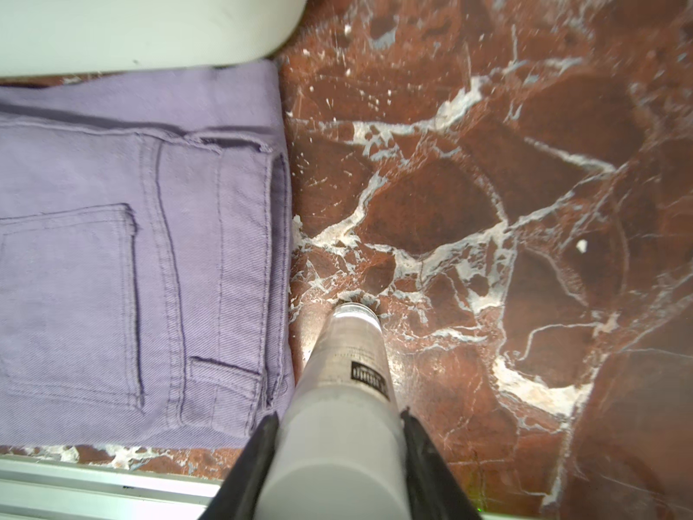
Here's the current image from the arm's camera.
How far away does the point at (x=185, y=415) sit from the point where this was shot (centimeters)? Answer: Close to 18.6 centimeters.
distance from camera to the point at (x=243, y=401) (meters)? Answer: About 0.173 meters from the camera.
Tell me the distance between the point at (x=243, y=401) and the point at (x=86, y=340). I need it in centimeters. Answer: 12.4 centimeters or so.
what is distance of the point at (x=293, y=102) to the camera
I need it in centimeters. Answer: About 19.8 centimeters.
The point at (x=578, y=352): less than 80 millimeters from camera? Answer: nope
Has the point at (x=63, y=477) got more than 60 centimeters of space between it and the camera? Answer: nope
